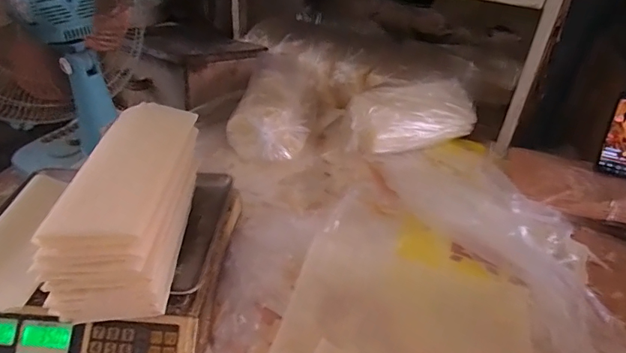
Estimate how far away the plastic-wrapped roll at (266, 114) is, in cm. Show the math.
Edge pixels: (291, 58), (240, 156)
Actual size ~ 24.7 cm
Size in pixels = sqrt((291 - 240)**2 + (156 - 58)**2) = 110 px
Focal length ~ 420 px
Distance = focal length * actual size / size in pixels = 420 * 24.7 / 110 = 94.3 cm
